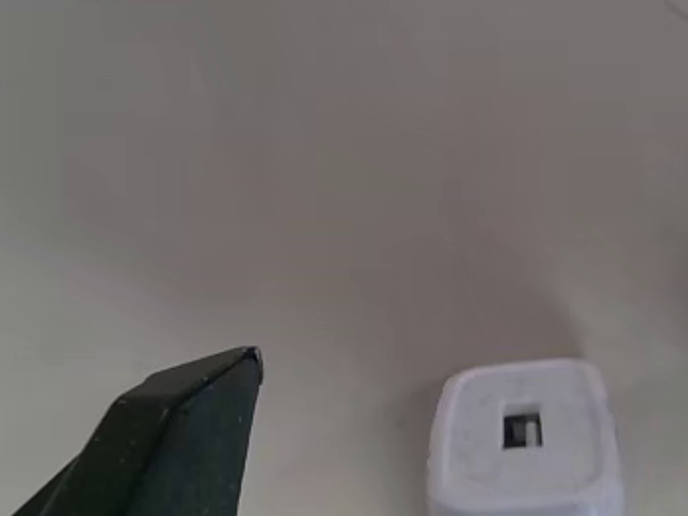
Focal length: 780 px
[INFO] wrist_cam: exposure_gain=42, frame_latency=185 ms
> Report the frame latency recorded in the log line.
185 ms
> What is the Euclidean distance between the spot at pixel (548, 321) and the white charger at (522, 515)? No need to be exact.
3 centimetres.
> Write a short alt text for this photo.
White plastic object near dark gripper tip
> What is the distance between the camera and the spot at pixel (505, 20)? No need to be exact.
9 centimetres.
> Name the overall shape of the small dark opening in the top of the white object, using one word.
Square
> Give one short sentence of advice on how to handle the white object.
Grip it gently by its sides and keep the opening on top clear.
> Say whether the white charger at (522, 515) is located less than 20 centimetres from the camera that shot this.
Yes.
> What's the camera's distance to the spot at pixel (594, 50)? No need to be exact.
9 centimetres.
